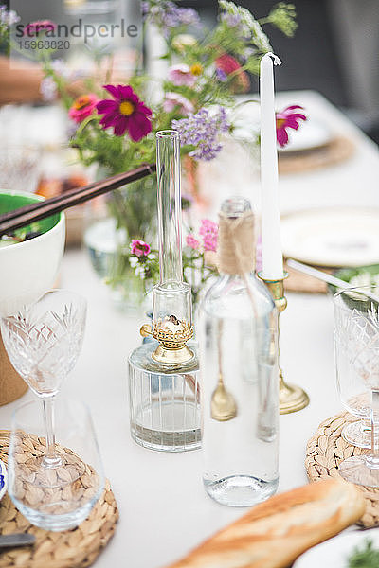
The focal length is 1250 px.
which is nearer, the brass candlestick holder at (x=284, y=389) or the clear glass bottle at (x=238, y=370)
Answer:
the clear glass bottle
Width of the clear glass bottle at (x=238, y=370) please.
Answer:
0.07 m
Check the length of the white taper candle at (x=269, y=174).
Answer:
0.24 m
Need to know how long the brass candlestick holder at (x=284, y=389) is before moving on.
Answer:
0.15 m
Looking at this picture, how long is the clear glass bottle at (x=238, y=370)?
Answer:
0.30 m
